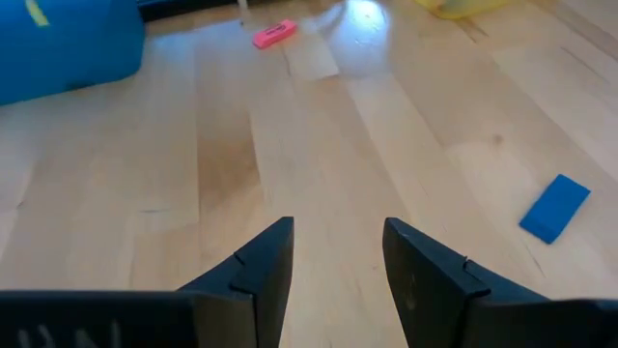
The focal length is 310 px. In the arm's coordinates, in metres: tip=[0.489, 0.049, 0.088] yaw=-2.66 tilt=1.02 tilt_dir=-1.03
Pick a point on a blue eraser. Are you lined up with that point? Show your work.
Blue eraser: at (546, 220)
Spot straight below the gripper: (347, 305)
Error right in the image ≈ 0.126 m
Error up in the image ≈ 0.043 m
Image right, in the arm's axes = (cos(yaw), sin(yaw)) = (cos(-2.66), sin(-2.66)) = (-0.886, -0.463)
Image up, in the arm's axes = (-sin(yaw), cos(yaw)) = (0.463, -0.886)
Move = error right × image right + error up × image up = 0.126 × (-0.886, -0.463) + 0.043 × (0.463, -0.886) = (-0.092, -0.096) m
Goal = tip + move = (0.489, 0.049) + (-0.092, -0.096) = (0.397, -0.047) m
Distance to move = √((-0.092)² + (-0.096)²) = 0.133 m
Lined up (within 0.02 m)? 0.133 ≥ 0.02, so no
